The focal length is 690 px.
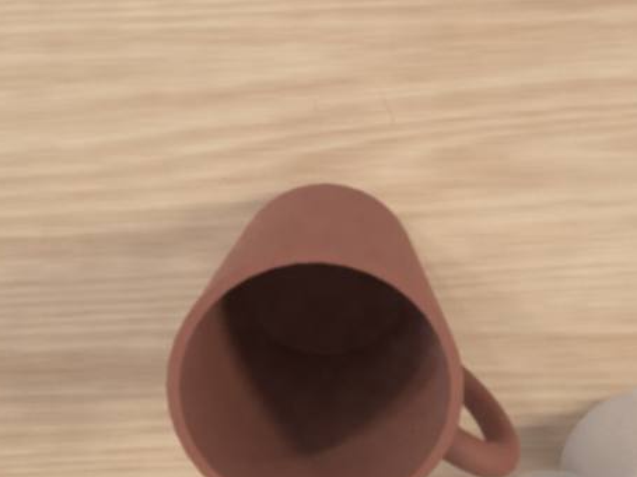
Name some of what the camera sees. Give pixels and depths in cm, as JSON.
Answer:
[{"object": "mug", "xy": [326, 365], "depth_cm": 25.9}]

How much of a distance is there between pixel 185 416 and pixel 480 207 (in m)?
0.14

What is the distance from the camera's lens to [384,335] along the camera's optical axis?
10.38 inches

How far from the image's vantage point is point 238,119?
0.838 feet

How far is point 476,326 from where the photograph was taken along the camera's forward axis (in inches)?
10.60

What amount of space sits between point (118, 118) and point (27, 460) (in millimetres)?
148

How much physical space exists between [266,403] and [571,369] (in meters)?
0.13

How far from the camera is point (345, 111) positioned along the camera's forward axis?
0.831 feet

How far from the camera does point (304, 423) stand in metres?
0.21

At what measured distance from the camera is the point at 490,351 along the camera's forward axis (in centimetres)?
27.1

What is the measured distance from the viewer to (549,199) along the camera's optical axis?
0.26 meters

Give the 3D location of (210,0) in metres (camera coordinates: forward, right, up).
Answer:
(0.247, -0.037, 0.083)

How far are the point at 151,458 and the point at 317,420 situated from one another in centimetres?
10.4

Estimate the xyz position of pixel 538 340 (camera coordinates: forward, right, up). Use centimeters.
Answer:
(27.0, 8.7, -4.0)

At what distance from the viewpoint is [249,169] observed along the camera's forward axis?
259 mm
